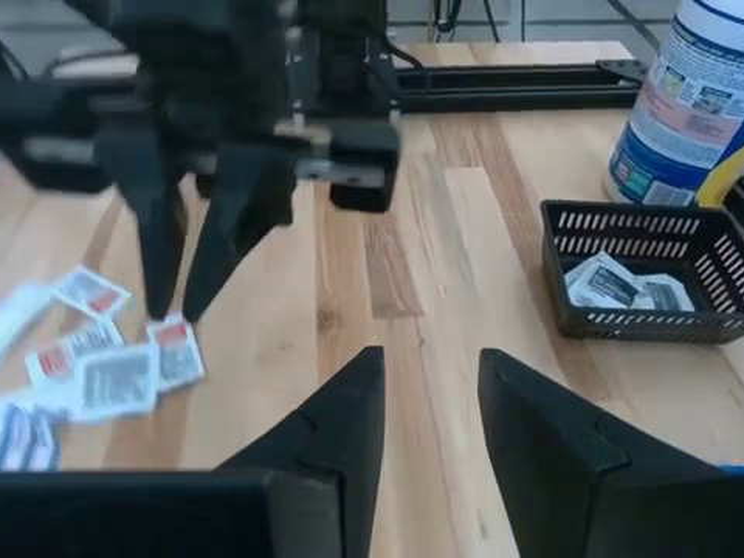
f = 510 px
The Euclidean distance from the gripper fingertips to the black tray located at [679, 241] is 39.9 cm.
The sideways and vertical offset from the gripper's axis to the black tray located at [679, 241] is 23.9 cm right and 6.2 cm down.
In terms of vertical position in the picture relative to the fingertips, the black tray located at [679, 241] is further up.
